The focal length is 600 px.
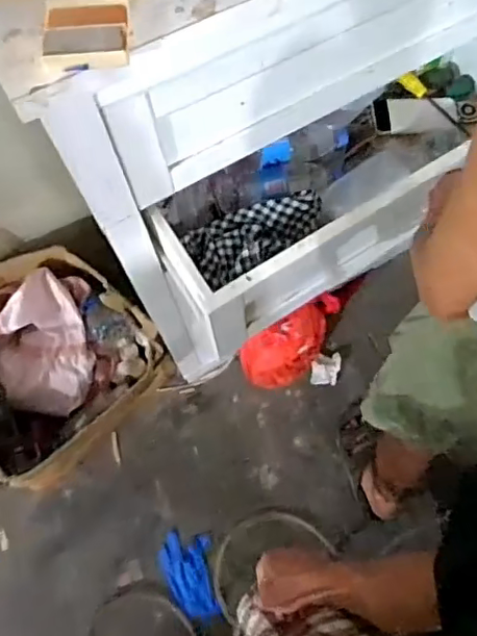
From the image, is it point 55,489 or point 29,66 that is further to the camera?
point 55,489

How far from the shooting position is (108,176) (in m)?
0.682

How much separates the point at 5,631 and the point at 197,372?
676mm

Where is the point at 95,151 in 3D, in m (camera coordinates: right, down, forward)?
(-0.154, -0.183, 0.636)

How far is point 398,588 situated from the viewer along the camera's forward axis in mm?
585

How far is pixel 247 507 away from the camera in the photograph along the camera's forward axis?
1.563 meters

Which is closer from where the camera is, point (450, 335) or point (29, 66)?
point (29, 66)

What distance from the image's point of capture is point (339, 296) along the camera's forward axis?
5.131 feet

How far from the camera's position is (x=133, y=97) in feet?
1.901

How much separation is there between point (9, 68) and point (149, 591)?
130.5cm

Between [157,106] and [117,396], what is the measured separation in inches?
40.31

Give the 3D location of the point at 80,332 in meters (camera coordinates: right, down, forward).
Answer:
(-0.364, 0.021, 1.452)

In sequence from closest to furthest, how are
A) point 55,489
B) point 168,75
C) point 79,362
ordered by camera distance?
point 168,75, point 79,362, point 55,489

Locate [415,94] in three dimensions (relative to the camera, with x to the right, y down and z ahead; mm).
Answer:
(314, -398, 984)

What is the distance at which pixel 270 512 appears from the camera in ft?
5.042

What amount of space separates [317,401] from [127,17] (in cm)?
126.7

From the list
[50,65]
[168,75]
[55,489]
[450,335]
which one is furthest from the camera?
[55,489]

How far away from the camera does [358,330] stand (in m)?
1.594

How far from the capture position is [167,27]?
0.498 m

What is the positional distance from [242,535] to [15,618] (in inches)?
20.44

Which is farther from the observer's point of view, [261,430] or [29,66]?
[261,430]

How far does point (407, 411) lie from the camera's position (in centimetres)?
92.9

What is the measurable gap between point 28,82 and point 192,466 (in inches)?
48.86
